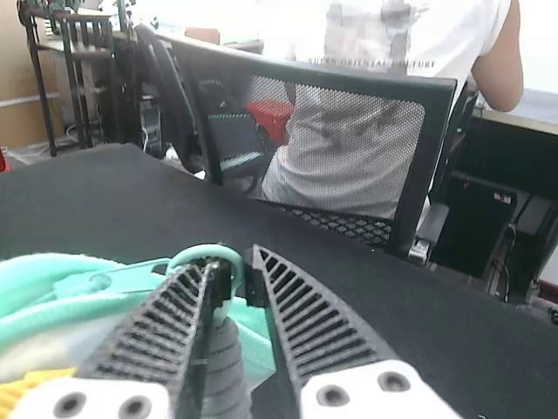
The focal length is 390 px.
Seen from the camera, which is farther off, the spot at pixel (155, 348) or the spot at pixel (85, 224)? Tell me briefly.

The spot at pixel (85, 224).

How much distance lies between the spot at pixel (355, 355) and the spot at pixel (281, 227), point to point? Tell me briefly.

Roughly 0.446 m in a straight line.

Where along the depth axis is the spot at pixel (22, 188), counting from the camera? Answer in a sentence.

The camera is 0.570 m from the spot at pixel (22, 188).

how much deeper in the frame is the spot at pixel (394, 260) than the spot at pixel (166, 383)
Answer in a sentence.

The spot at pixel (394, 260) sits 0.407 m further back.

